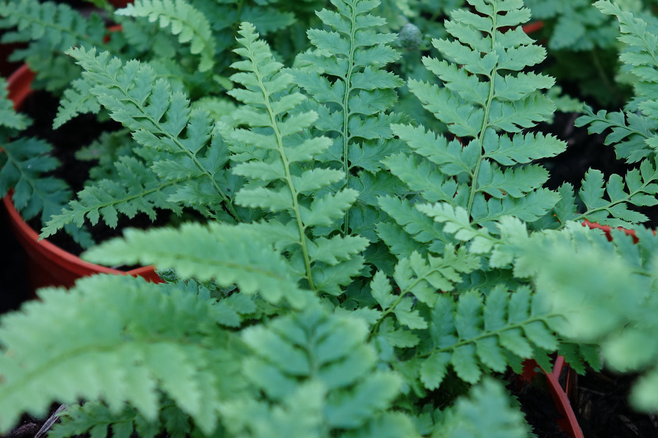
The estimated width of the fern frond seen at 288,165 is 5.6 cm.
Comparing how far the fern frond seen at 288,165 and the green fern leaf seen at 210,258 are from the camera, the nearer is the green fern leaf.
